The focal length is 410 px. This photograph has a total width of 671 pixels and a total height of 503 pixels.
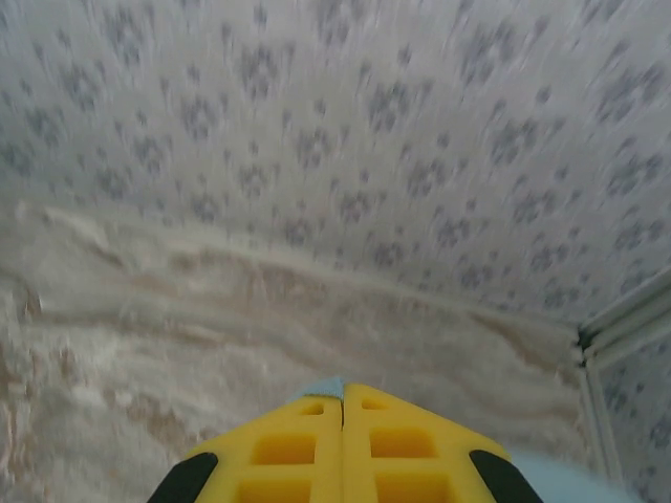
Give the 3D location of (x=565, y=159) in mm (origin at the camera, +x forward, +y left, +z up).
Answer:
(366, -206, 83)

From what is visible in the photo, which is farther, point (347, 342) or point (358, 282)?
point (358, 282)

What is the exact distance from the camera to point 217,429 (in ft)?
1.265

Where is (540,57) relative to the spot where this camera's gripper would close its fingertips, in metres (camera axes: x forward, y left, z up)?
(0.209, -0.151, 0.181)

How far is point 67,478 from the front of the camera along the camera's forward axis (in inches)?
13.42

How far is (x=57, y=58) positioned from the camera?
370mm

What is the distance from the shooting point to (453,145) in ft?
1.225

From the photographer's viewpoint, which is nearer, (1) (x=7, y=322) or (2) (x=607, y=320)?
(1) (x=7, y=322)

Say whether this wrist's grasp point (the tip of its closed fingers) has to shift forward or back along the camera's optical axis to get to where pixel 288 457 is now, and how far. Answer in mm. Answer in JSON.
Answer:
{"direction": "back", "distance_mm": 20}

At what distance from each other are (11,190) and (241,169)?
30.5 cm

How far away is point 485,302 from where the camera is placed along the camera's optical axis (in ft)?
1.762

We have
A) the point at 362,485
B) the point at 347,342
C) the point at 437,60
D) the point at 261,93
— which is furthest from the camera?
the point at 347,342

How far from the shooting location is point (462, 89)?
332 millimetres

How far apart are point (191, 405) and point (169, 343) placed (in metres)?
0.070

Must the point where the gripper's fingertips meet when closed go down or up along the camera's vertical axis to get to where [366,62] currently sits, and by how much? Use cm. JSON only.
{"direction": "up", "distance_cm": 18.8}

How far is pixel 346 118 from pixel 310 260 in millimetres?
206

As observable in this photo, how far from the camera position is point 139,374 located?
401mm

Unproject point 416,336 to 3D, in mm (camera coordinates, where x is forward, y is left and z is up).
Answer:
(486, -95, -101)

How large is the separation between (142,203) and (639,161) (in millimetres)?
533

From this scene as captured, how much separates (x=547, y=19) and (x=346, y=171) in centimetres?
20.9

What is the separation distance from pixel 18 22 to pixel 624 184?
1.831 feet

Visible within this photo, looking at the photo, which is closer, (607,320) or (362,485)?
(362,485)

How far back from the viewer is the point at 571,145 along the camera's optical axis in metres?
0.354

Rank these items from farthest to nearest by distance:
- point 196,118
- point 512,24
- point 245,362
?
point 245,362
point 196,118
point 512,24

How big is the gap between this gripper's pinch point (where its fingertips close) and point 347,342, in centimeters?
37.7

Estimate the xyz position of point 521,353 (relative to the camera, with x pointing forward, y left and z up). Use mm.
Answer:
(499, -226, -125)

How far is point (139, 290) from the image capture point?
1.485ft
